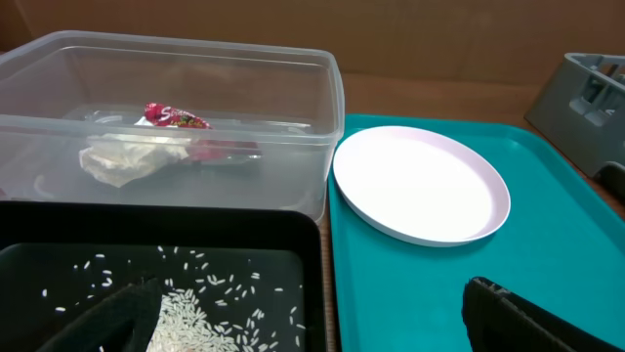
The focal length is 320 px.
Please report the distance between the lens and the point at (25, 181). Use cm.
27.8 centimetres

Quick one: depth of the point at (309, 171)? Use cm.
26.3 centimetres

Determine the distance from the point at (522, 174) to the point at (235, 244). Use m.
0.353 metres

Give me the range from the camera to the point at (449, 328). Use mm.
237 millimetres

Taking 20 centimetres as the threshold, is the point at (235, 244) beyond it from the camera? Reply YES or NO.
YES

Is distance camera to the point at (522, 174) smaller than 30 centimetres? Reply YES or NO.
NO

